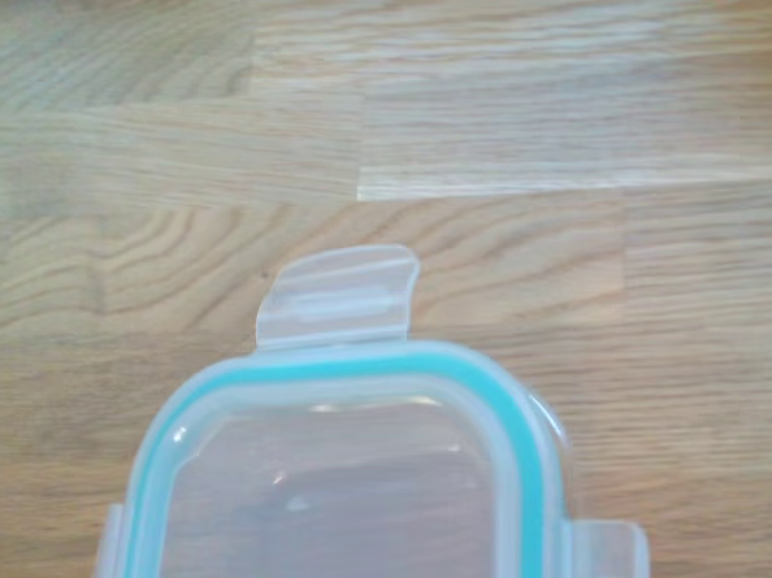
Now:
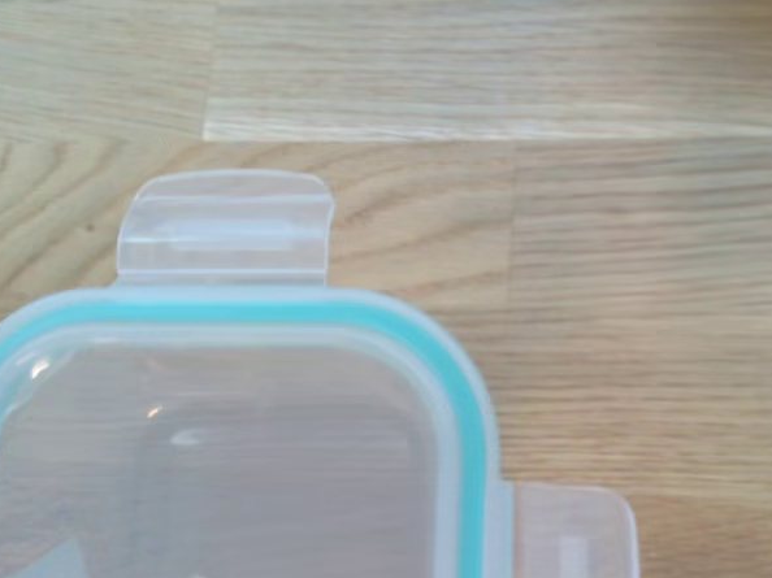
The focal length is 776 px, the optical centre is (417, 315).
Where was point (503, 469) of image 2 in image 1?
[633, 458]
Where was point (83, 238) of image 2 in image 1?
[259, 283]
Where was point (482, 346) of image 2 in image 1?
[606, 354]
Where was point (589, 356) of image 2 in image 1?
[701, 359]
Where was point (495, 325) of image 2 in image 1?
[616, 337]
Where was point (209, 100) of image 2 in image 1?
[361, 168]
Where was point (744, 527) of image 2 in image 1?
out of view
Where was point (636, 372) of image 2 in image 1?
[744, 371]
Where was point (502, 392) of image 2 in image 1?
[625, 392]
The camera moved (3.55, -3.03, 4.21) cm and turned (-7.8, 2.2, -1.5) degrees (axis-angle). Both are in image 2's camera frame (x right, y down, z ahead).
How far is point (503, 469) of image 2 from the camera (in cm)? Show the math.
In image 1: (633, 458)
Lens distortion: small
With the camera's turn undone = (633, 458) rotated by (7.8, -2.2, 1.5) degrees = (596, 355)
Parallax in y = 355 - 469 = -114 px
Pixels from centre = 355 - 315 = 40 px
Depth = (focal length * move down - pixels from centre * move ahead) / parallax = (776 * (-3.03) - 40 * 4.21) / (-114) = (-2351.28 - 168.4) / (-114) = -2519.68 / (-114) = 22.1 cm
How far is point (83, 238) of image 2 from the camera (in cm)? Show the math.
In image 1: (259, 283)
Lens distortion: small
With the camera's turn undone = (259, 283) rotated by (7.8, -2.2, 1.5) degrees = (227, 171)
Parallax in x = 227 - 83 = 144 px
Pixels from centre = 227 - 417 = -190 px
Depth = (focal length * move right - pixels from centre * move ahead) / parallax = (776 * 3.55 - (-190) * 4.21) / 144 = (2754.8 - (-799.9)) / 144 = 3554.7 / 144 = 24.7 cm
